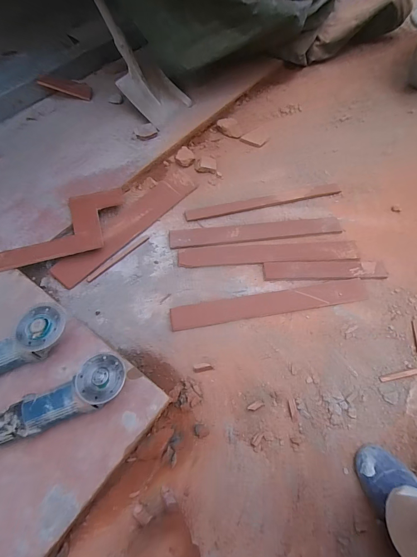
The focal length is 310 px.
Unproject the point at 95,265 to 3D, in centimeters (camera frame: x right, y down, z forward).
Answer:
(-30.5, -3.5, 83.3)

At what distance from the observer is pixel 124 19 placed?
1.049 meters

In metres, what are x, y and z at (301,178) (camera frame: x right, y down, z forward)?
(0.313, -0.336, 1.046)

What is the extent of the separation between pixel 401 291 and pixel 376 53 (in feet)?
4.456

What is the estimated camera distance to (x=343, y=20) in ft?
4.465

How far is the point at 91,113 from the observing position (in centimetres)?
115.2

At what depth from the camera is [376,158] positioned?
108.6 centimetres

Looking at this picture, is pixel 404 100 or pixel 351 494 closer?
pixel 351 494

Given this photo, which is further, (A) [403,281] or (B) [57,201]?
(B) [57,201]

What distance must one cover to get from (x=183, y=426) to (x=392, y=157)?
1.104 metres

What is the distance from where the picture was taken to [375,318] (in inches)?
30.36

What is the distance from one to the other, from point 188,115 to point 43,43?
836 millimetres

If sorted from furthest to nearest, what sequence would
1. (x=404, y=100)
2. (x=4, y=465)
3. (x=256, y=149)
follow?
(x=404, y=100), (x=256, y=149), (x=4, y=465)

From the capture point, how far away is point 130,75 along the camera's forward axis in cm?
111.7

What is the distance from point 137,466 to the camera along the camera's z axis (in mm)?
593

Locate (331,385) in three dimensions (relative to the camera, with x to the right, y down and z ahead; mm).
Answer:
(270, 234, 680)

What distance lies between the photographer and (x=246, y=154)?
3.576ft

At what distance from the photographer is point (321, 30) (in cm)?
137.2

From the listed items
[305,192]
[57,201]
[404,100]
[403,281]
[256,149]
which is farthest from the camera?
[404,100]

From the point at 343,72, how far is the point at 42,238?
1476 mm

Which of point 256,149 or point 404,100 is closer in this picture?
point 256,149

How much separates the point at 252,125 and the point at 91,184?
645 mm

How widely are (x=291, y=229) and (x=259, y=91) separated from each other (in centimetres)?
79.2
